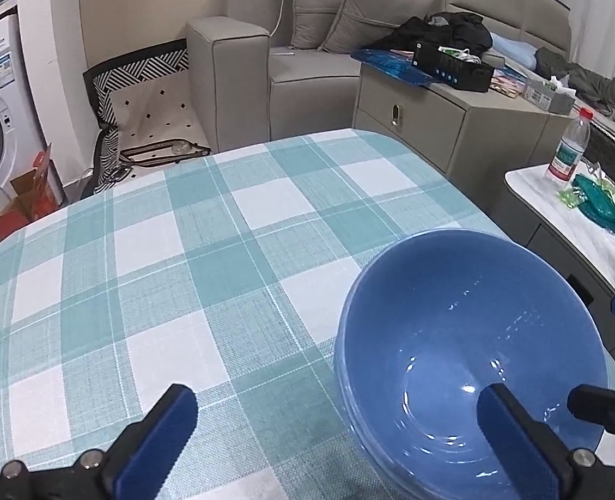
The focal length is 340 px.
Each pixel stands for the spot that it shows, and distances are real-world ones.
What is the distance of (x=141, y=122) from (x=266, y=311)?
1.70 meters

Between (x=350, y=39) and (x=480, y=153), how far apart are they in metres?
0.91

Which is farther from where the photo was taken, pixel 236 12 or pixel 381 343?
pixel 236 12

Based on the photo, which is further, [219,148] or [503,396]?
[219,148]

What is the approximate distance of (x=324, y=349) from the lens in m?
0.26

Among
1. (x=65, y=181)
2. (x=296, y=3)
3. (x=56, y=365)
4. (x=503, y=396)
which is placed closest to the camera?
(x=503, y=396)

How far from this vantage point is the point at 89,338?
0.827 ft

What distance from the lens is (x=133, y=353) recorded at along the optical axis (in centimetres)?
24.6

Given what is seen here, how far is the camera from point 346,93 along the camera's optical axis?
3.642 ft

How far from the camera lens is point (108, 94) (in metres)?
1.34

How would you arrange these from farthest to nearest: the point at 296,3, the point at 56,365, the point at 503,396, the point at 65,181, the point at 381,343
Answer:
the point at 296,3 > the point at 65,181 > the point at 56,365 > the point at 381,343 > the point at 503,396

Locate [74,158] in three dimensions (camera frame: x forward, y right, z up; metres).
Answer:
(1.045, -0.915, 0.385)

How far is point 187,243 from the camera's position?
1.103 feet

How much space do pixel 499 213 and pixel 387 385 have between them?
2.105 ft

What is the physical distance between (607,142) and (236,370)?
1.67m

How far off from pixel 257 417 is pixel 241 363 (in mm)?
47

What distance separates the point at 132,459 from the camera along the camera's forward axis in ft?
0.21

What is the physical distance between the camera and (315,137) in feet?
1.66

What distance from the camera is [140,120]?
1.54m

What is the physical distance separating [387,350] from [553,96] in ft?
3.01

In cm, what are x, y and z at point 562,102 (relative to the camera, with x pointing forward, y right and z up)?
(68.8, 71.3, 45.9)

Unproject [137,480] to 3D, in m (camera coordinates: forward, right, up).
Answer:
(0.062, -0.045, -0.056)

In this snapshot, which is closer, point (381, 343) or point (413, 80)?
point (381, 343)
